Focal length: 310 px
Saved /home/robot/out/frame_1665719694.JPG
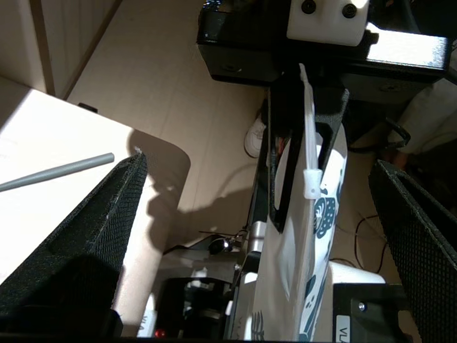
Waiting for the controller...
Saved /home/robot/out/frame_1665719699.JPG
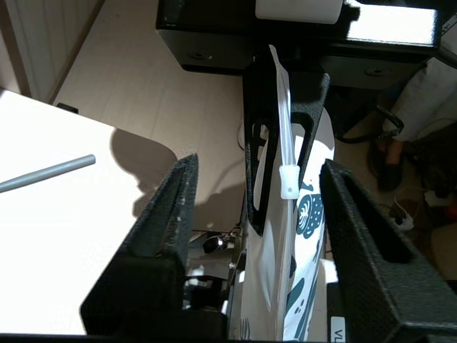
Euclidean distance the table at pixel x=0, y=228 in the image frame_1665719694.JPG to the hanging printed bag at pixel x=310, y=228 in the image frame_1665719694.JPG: 0.305 m
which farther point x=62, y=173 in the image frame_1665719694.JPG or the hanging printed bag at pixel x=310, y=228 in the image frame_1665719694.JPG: point x=62, y=173 in the image frame_1665719694.JPG
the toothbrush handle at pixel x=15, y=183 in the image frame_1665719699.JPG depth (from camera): 0.307 m
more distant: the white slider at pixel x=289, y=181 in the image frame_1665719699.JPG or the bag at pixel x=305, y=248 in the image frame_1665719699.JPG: the bag
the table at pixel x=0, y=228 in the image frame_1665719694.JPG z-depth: 0.296 m
